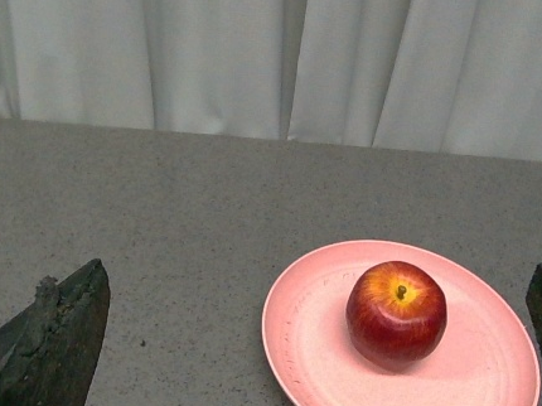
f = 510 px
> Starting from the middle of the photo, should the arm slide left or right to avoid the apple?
Left
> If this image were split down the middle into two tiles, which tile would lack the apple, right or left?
Left
